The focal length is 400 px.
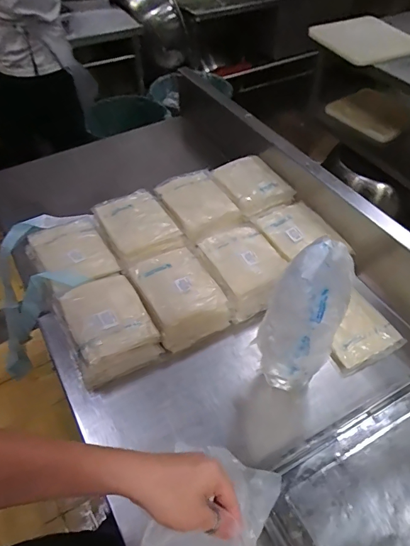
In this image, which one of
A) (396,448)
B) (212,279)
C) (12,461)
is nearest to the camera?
(12,461)

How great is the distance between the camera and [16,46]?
1778 millimetres

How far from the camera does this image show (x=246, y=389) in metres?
0.756

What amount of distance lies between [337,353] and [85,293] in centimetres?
52.1

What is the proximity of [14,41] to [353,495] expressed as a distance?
204.9 cm

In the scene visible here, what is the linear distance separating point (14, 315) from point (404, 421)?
0.938m

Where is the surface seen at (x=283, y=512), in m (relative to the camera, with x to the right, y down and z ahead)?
(0.118, 0.358, 0.571)

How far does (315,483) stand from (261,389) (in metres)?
0.195

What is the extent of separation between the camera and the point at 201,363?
2.451 ft

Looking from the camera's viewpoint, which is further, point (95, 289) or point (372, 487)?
point (95, 289)

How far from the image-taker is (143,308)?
78.8 centimetres

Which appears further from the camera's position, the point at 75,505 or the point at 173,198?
the point at 75,505

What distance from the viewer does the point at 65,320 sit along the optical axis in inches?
30.56

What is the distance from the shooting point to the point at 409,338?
82.8cm

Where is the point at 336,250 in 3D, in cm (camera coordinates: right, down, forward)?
(16.0, -2.7, 48.8)

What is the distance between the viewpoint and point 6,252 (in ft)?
3.682

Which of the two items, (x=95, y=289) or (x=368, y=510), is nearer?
(x=368, y=510)

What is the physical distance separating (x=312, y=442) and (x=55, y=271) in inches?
24.13

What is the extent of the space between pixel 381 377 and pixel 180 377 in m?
0.372

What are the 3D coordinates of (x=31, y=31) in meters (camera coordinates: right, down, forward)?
(-0.713, -0.988, 1.712)

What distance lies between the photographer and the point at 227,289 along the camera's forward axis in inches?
32.23

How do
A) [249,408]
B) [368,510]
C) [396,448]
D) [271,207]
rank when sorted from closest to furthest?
[368,510], [396,448], [249,408], [271,207]

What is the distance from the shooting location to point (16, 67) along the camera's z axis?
1807mm
